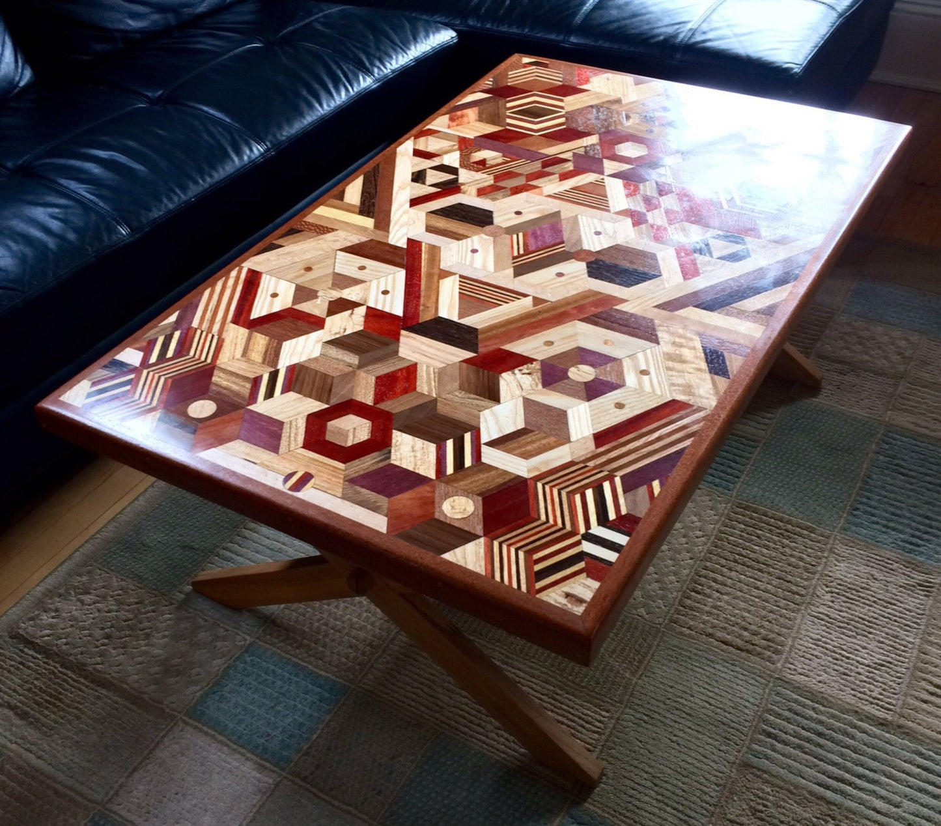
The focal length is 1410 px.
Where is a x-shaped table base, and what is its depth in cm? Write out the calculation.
Position in the image: (422, 634)
Edge pixels: (207, 572), (602, 764)
Apparent size = √((602 - 207)² + (764 - 572)²) = 439 px
Physical size ≈ 54.1 cm
Distance from the camera = focal length · physical size / apparent size = 1410 · 54.1 / 439 = 173.8 cm
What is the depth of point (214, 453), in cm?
156.2
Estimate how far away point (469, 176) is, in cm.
204.2
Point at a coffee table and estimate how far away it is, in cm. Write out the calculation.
Position in the image: (499, 358)
Edge pixels: (196, 582), (907, 128)
Apparent size = √((907 - 196)² + (582 - 128)²) = 844 px
Physical size ≈ 102.9 cm
Distance from the camera = focal length · physical size / apparent size = 1410 · 102.9 / 844 = 171.9 cm
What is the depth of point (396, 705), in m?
1.85
